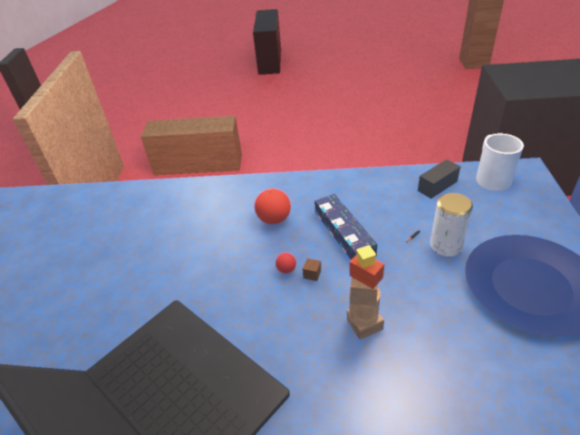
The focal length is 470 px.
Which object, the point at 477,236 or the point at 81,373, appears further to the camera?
the point at 477,236

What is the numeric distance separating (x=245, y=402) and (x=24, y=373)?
333mm

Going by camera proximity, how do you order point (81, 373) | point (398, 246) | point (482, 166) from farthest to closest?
point (482, 166) → point (398, 246) → point (81, 373)

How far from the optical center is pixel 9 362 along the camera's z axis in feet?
2.796

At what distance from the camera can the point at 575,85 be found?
1.789 meters

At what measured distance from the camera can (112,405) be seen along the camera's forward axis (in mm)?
758

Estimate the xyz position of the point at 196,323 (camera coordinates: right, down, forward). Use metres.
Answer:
(-0.174, 0.198, 0.871)

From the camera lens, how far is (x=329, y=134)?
2.573 m

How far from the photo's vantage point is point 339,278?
3.091 feet

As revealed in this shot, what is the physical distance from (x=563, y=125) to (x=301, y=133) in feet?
4.172

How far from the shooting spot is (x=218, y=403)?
753mm

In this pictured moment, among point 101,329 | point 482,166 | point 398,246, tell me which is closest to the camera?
point 101,329

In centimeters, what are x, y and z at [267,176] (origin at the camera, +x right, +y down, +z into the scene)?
(-5.8, -10.7, 121.3)

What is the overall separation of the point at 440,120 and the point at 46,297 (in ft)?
7.311

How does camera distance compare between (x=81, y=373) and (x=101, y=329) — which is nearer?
(x=81, y=373)

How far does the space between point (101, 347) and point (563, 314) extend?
0.839m

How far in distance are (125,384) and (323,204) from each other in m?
0.541

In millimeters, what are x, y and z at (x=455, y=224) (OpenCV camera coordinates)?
(317, 13, 898)

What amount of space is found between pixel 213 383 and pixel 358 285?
0.957 feet

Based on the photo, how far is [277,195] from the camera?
3.395 ft

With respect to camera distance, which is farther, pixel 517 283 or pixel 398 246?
pixel 398 246

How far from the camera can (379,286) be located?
919mm

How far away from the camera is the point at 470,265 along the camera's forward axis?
3.022ft
